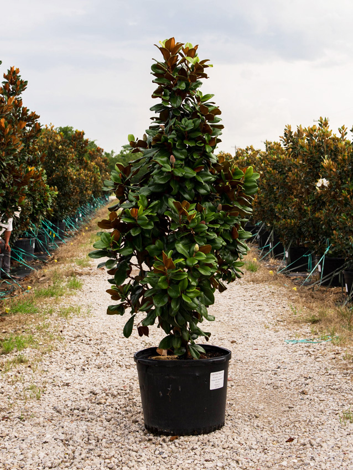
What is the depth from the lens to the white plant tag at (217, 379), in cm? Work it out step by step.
Edge pixels: (217, 371), (216, 389)
Actual size across the line of sight ≈ 11.3 cm
Apparent size = √((217 - 216)² + (389 - 371)²) = 18 px
Focal length ≈ 470 px
Distance from the camera = focal length × actual size / apparent size = 470 × 11.3 / 18 = 295.1 cm
